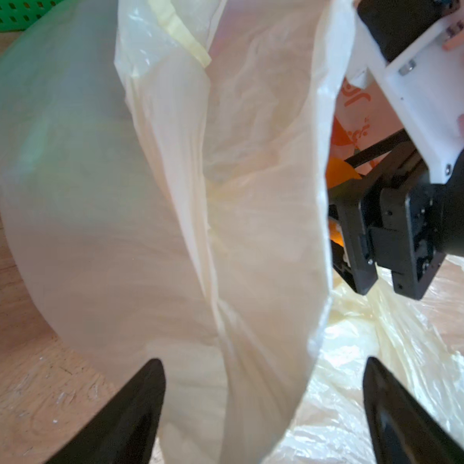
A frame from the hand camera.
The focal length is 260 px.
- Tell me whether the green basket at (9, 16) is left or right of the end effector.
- left
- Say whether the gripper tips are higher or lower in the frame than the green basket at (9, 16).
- lower
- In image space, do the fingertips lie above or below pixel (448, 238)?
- below
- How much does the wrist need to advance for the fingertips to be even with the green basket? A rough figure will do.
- roughly 15 centimetres
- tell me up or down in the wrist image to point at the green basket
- up
